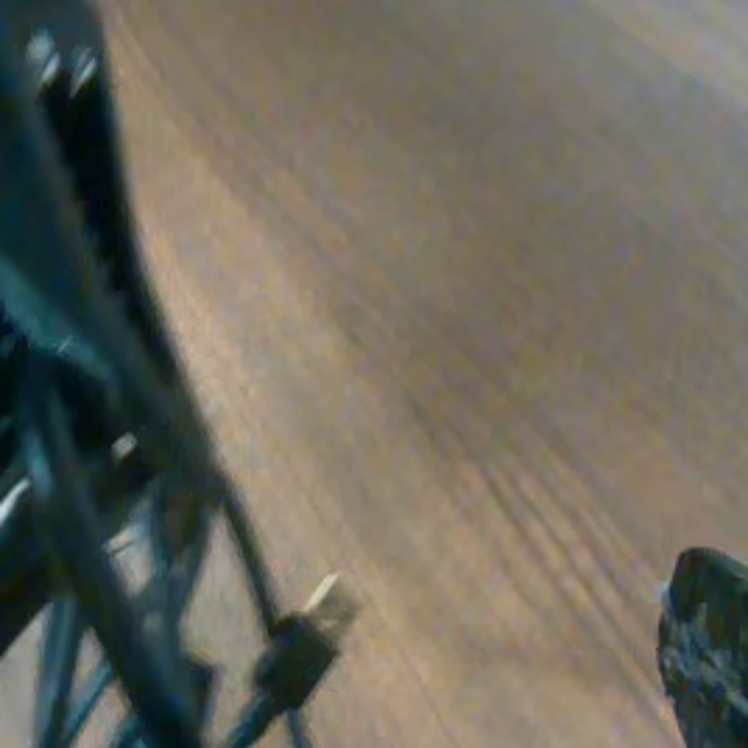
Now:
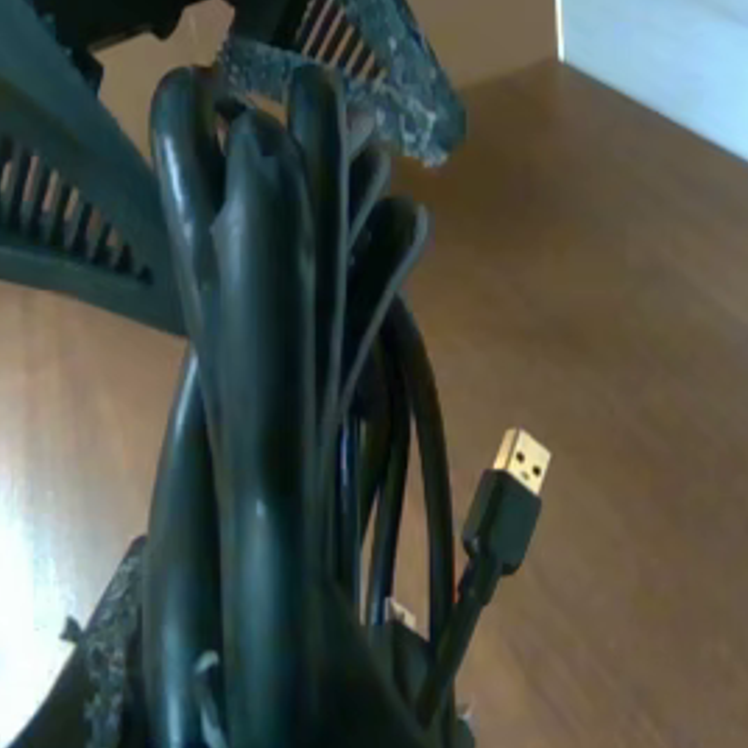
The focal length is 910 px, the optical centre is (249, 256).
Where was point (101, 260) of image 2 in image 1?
moved
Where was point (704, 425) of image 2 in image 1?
[509, 78]
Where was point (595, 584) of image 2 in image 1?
[408, 237]
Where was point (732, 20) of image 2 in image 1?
out of view
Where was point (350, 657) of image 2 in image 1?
on the gripper
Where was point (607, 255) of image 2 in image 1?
out of view
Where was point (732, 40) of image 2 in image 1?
out of view
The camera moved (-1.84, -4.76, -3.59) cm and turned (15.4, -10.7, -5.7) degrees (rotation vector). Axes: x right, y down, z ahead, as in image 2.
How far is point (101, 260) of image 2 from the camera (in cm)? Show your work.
Same point in image 1: it moved, so can't triangulate
Estimated depth ≈ 17.2 cm
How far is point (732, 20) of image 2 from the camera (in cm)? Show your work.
Same point in image 1: out of view, so can't triangulate
Estimated depth ≈ 77.4 cm
